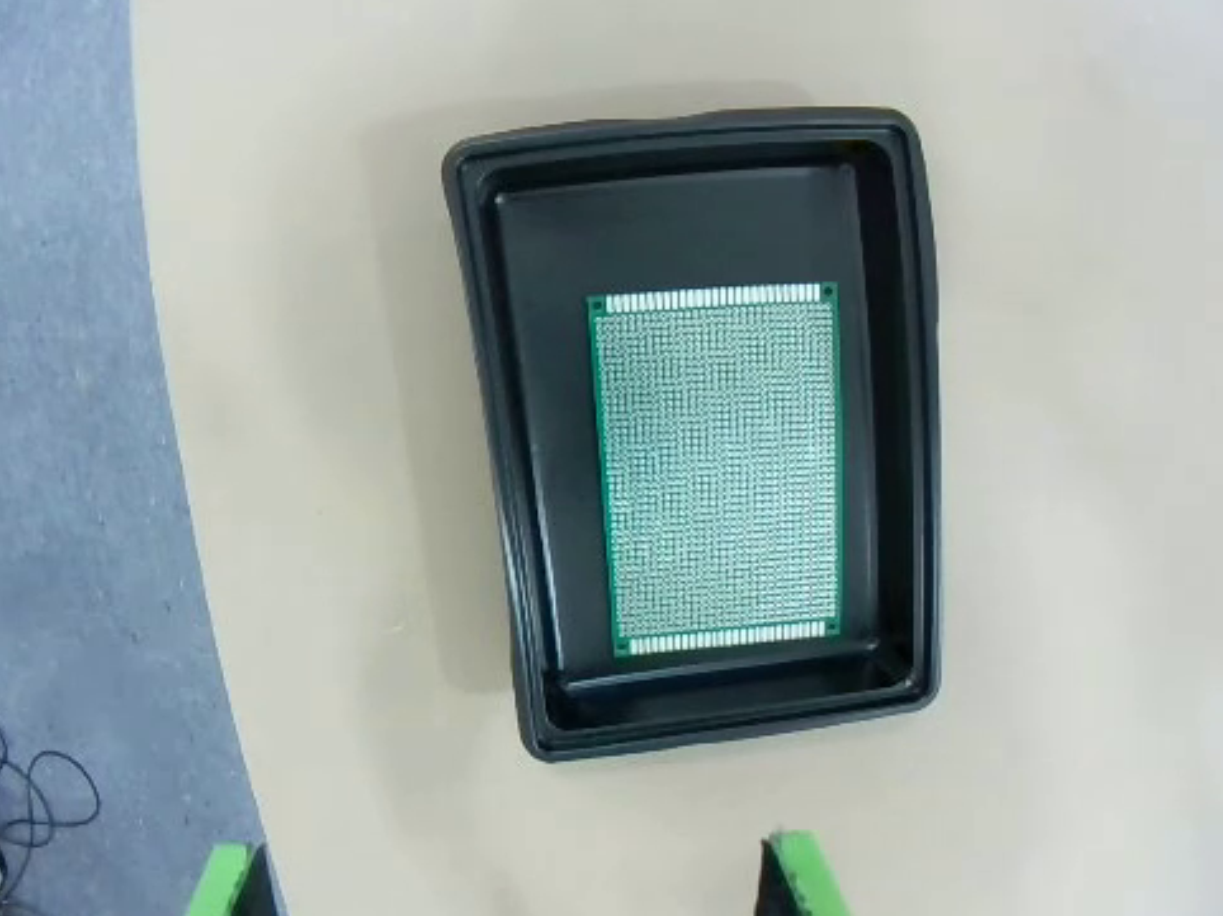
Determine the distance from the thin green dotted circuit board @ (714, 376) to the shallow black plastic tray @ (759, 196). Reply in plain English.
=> About 5.9 centimeters apart.
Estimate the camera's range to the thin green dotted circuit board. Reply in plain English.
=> Looks like 27.9 centimeters.
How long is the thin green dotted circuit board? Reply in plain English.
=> It's 11.9 centimeters long.
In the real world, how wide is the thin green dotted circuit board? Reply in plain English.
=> Close to 7.9 centimeters.
